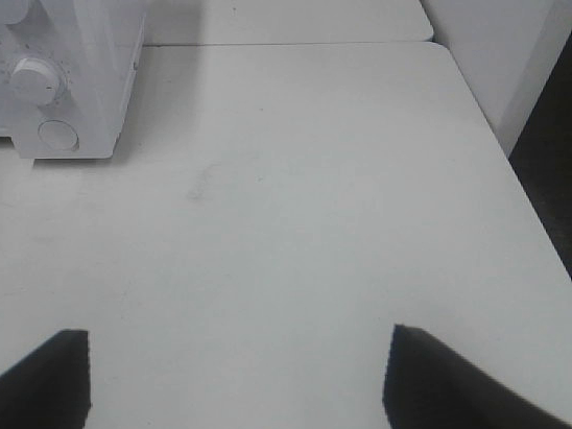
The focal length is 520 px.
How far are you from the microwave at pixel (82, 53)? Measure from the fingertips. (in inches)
15.1
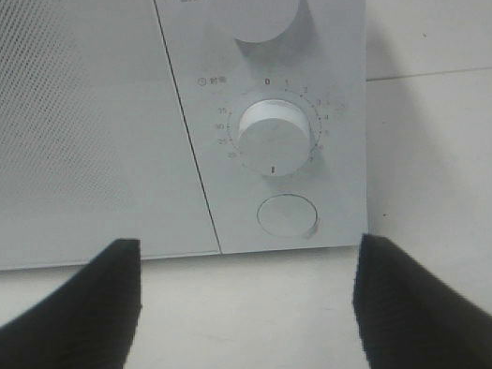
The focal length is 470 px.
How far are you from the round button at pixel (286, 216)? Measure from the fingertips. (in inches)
6.4
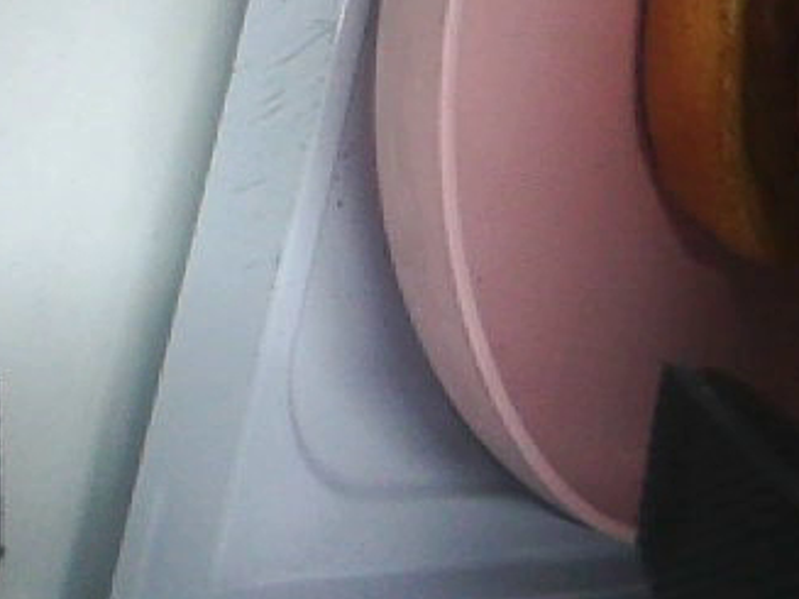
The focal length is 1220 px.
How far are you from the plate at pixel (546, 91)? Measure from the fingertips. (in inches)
6.1
